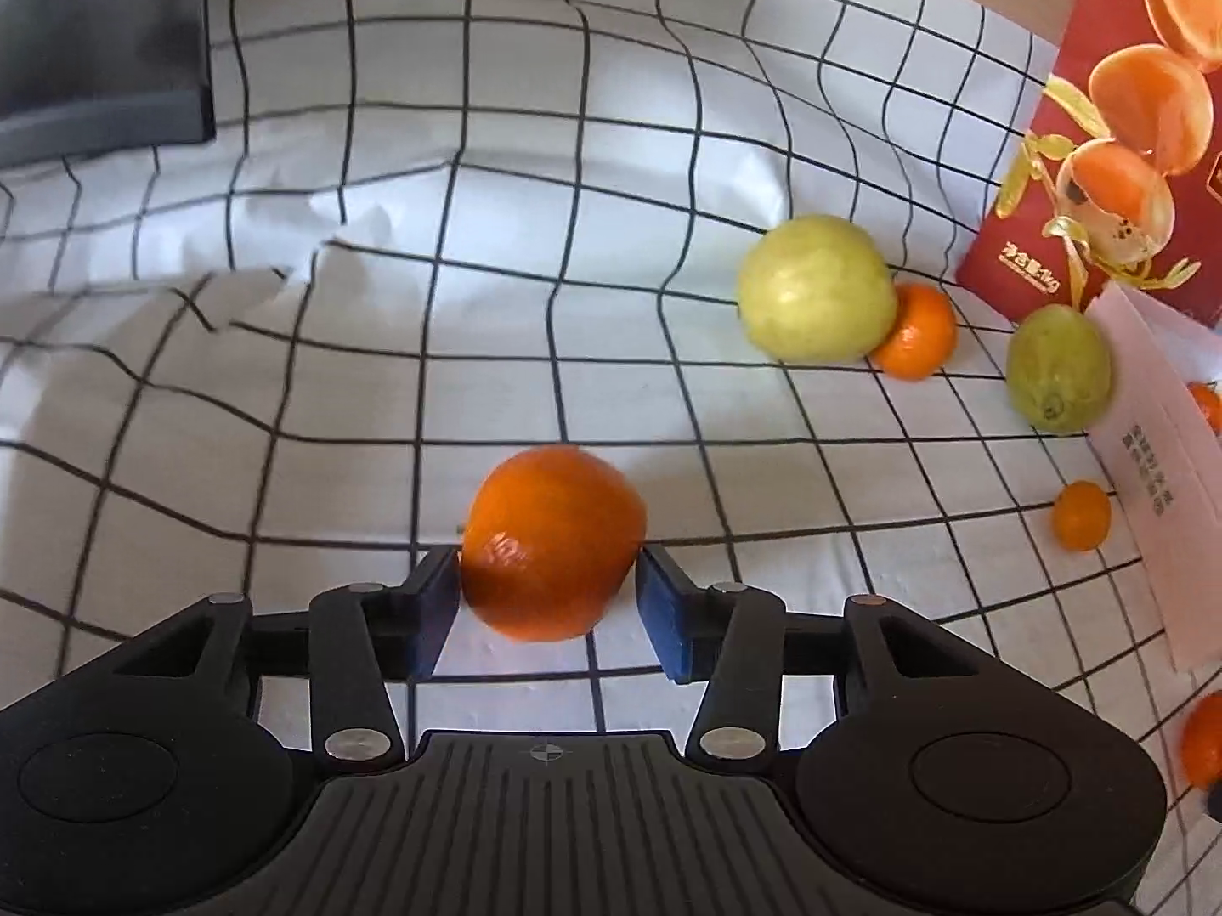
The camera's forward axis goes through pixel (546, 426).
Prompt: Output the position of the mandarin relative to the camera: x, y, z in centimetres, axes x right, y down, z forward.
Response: (0.2, 2.8, 13.0)

